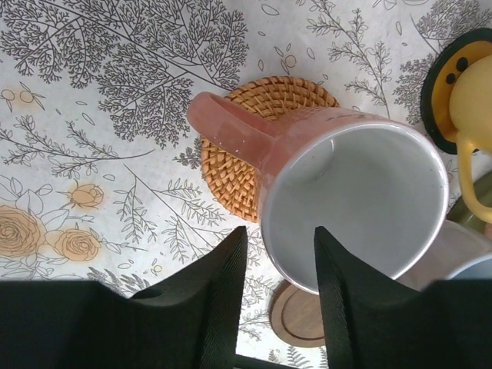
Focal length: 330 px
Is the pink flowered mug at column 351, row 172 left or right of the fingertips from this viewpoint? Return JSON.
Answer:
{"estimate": "right"}
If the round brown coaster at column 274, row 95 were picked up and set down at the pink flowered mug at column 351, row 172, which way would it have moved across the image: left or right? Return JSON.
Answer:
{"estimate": "right"}
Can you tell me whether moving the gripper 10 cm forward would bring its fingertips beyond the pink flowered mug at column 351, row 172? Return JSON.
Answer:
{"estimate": true}
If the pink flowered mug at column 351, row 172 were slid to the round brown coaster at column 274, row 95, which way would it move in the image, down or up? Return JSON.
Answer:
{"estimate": "up"}
